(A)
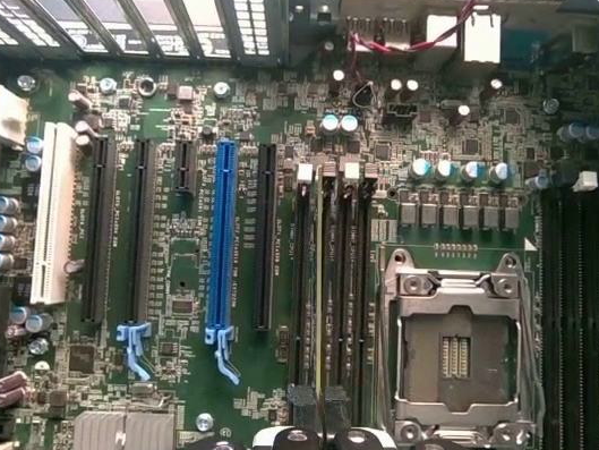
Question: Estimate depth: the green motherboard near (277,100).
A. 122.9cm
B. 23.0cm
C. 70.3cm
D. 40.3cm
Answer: B. 23.0cm

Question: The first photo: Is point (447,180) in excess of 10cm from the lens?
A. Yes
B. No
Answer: A. Yes

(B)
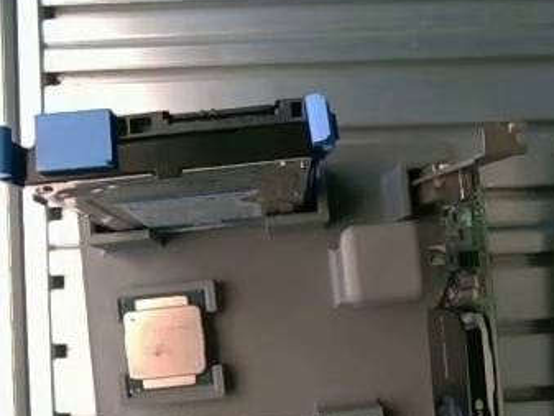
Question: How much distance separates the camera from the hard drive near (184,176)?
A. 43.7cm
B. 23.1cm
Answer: B. 23.1cm

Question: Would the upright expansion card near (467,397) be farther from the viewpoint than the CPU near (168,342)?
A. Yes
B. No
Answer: B. No

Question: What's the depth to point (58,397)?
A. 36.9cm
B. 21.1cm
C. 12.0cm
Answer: A. 36.9cm

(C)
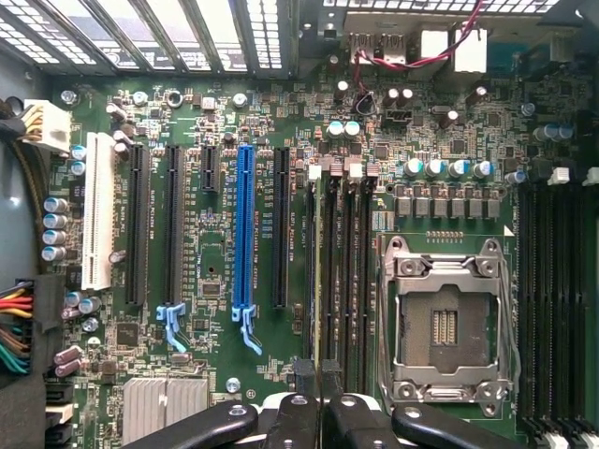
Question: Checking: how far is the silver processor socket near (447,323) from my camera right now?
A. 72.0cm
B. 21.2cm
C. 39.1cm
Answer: B. 21.2cm

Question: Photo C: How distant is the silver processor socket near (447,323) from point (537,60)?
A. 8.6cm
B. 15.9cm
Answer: B. 15.9cm

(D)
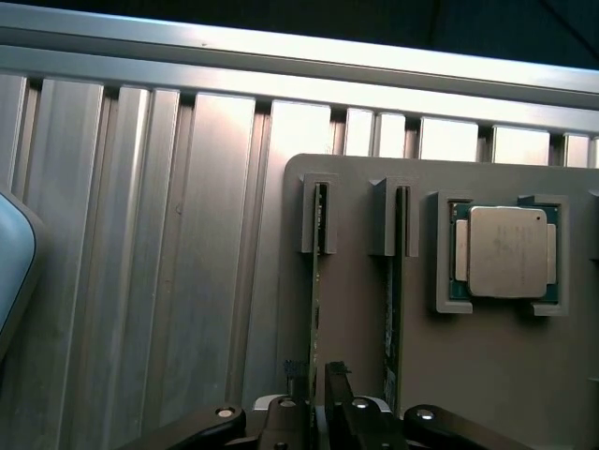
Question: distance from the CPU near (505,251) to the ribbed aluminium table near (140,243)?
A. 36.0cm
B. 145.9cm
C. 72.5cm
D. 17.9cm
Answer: D. 17.9cm

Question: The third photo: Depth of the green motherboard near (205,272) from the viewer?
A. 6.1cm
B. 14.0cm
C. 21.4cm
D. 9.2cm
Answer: C. 21.4cm

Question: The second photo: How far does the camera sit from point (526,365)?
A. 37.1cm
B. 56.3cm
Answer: A. 37.1cm

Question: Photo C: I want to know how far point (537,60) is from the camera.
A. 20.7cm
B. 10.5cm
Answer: A. 20.7cm

